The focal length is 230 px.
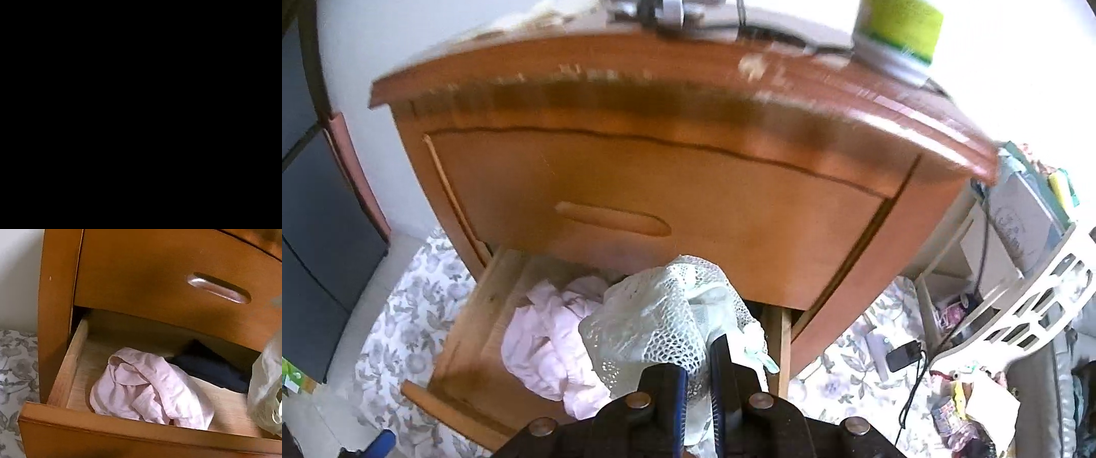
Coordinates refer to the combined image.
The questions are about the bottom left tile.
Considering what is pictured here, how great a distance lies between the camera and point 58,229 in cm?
24.9

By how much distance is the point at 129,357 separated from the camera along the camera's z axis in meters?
0.33

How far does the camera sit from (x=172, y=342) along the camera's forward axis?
46.4 centimetres

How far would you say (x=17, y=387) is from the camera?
0.50m

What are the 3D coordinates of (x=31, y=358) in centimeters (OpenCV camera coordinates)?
(-30.4, 3.3, 60.1)

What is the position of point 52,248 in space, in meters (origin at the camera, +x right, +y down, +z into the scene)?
(-0.104, -0.124, 0.260)

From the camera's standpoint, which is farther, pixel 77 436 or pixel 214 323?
pixel 214 323

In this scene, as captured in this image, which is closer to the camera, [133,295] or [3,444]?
[133,295]

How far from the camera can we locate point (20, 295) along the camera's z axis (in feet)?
2.23

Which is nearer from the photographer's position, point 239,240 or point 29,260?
point 239,240

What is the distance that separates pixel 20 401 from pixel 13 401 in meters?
0.02

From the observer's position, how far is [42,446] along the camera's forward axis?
157 millimetres

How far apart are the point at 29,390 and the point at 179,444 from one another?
454 millimetres

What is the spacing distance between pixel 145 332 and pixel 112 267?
0.19 metres

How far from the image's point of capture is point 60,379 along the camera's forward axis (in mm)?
228

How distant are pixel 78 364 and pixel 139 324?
157 mm

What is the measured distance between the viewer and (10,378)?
51.8 centimetres
